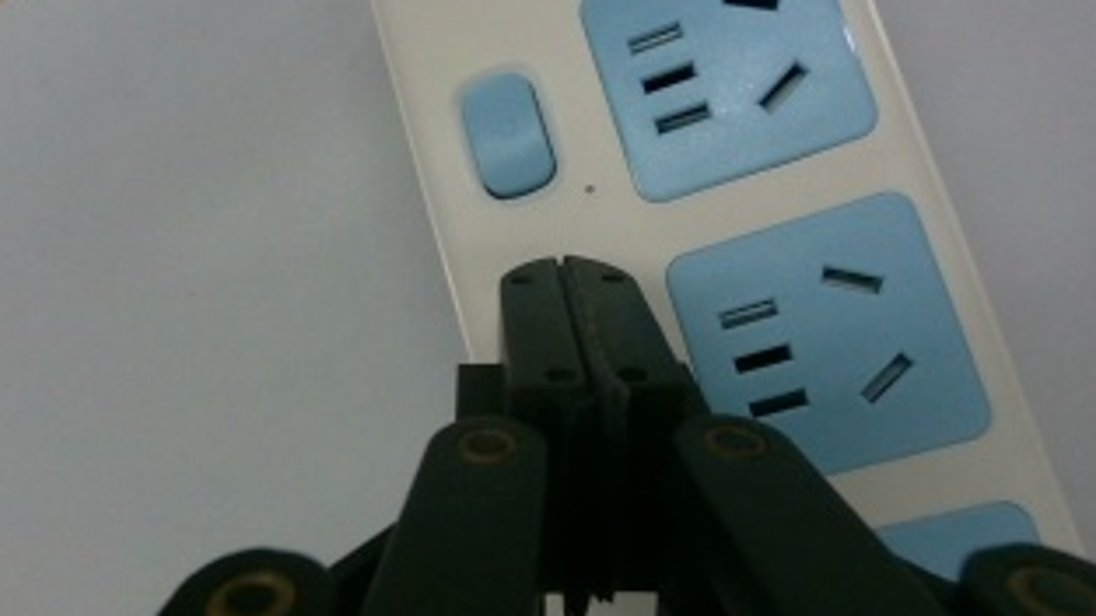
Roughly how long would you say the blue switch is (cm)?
About 1.9 cm.
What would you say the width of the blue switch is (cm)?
About 1.2 cm.
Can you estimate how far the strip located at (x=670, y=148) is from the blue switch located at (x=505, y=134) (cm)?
About 2.4 cm.
